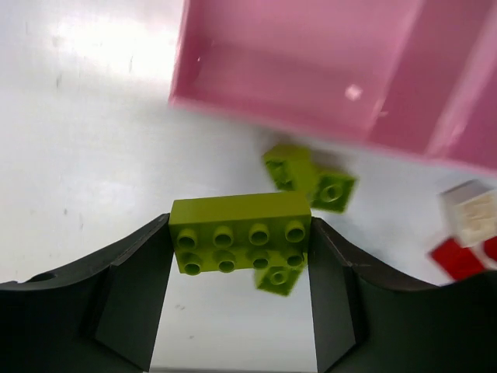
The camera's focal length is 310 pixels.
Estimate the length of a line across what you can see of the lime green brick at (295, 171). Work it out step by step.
True size ≈ 3.3 cm
Endpoints: (272, 179), (313, 166)
Apparent size = √((313 - 272)² + (179 - 166)²) = 43 px
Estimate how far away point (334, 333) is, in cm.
9.1
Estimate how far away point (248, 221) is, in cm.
13.2
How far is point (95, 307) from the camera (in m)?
0.075
